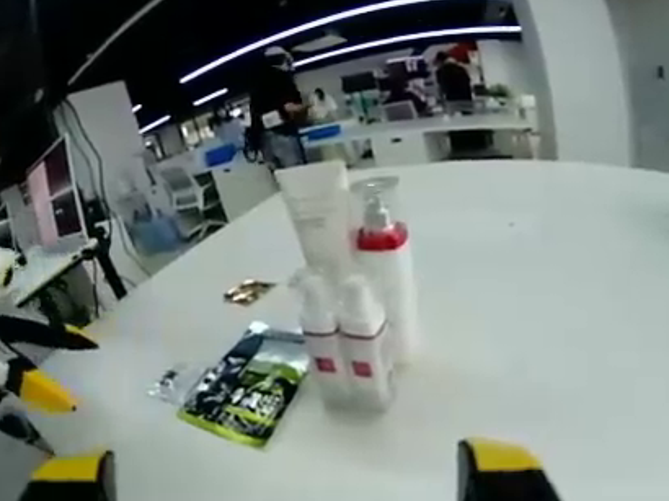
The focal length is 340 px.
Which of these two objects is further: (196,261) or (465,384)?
(196,261)

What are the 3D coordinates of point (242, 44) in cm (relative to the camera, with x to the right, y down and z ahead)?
(-120.9, -308.3, 426.3)

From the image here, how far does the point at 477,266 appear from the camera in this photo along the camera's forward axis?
43.5 cm

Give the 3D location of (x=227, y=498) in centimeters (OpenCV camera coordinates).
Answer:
(-7.4, 18.1, 19.3)

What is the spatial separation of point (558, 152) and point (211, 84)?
4.583 m

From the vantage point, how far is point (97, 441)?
10.02 inches

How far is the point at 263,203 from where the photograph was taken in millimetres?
1051

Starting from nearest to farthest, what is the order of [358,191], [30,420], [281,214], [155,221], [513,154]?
1. [358,191]
2. [30,420]
3. [281,214]
4. [513,154]
5. [155,221]

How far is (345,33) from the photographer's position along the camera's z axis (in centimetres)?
469.2

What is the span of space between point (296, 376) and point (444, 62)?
4.262 meters

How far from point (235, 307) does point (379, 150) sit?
2121 mm

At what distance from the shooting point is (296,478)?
0.676 ft

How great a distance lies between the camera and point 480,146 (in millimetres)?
2860

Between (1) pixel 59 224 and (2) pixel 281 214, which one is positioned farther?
(2) pixel 281 214

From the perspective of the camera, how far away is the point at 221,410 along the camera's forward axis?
28.2cm

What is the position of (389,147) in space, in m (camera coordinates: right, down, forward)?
(0.398, -0.732, 2.343)

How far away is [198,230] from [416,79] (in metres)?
3.469

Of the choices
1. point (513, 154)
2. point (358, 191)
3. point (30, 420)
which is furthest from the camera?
point (513, 154)

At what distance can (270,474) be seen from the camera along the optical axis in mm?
212

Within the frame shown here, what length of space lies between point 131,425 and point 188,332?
172 mm

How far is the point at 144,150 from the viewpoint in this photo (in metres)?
3.926

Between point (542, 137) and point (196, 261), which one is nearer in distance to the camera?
point (196, 261)

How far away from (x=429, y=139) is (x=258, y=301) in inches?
88.16
